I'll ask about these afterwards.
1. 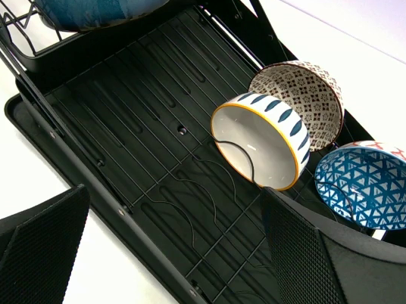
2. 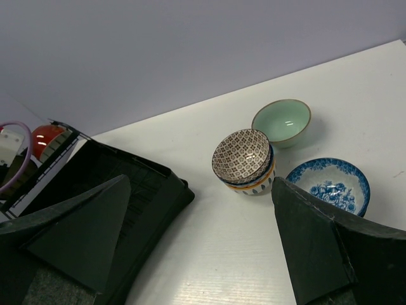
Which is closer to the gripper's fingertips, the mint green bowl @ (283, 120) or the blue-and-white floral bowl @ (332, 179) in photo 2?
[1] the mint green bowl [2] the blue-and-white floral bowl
2

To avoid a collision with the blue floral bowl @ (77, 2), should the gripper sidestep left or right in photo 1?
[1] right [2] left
1

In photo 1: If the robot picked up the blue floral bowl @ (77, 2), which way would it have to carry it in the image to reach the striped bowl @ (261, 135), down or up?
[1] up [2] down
2

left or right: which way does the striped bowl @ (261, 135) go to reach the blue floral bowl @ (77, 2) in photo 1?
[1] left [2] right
1

